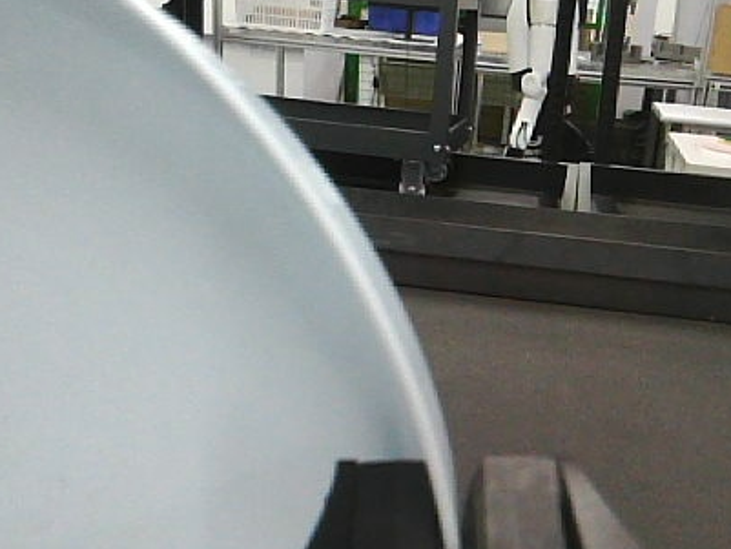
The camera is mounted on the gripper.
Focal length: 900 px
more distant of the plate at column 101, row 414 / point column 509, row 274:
Point column 509, row 274
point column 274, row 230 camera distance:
12cm
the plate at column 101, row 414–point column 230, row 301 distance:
3cm
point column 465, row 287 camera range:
105cm
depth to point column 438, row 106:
175cm
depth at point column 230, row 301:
13cm
